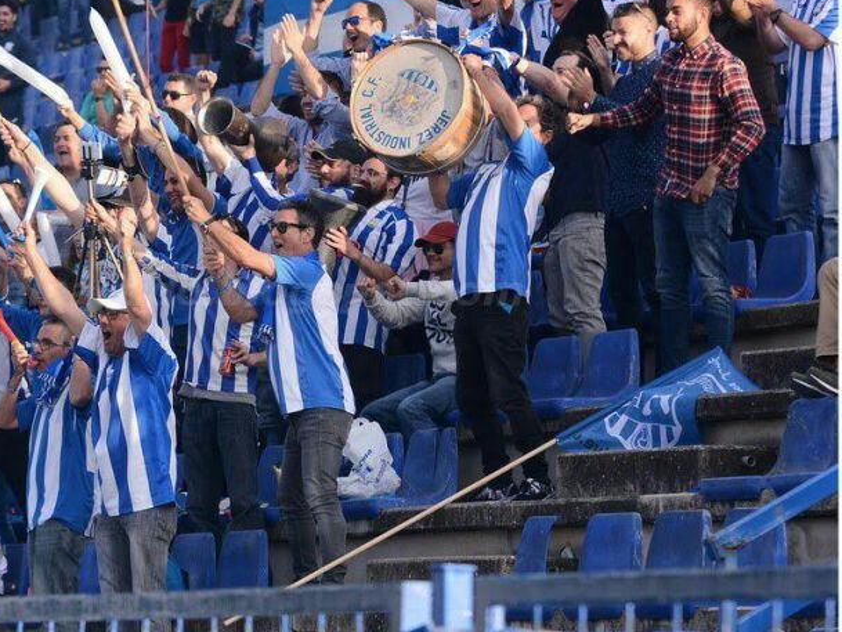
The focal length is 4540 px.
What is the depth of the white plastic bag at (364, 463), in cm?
1776.6
